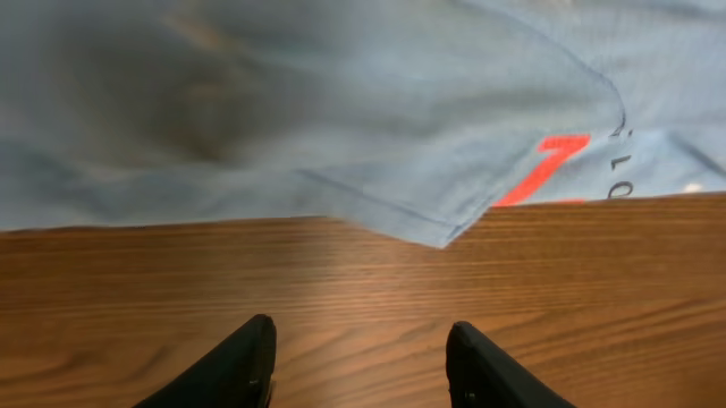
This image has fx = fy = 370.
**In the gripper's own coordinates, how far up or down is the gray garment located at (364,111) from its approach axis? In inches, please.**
1.6 up

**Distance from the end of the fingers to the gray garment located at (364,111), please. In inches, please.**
3.5

